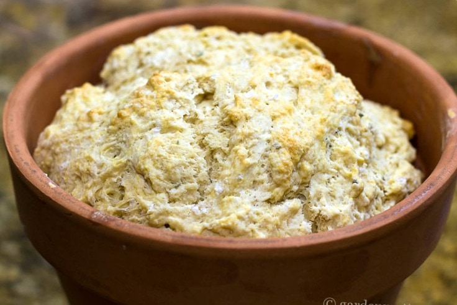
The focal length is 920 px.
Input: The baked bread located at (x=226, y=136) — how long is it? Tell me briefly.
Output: Maybe 5.3 in.
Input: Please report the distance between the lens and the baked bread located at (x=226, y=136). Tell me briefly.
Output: 13.1 in.
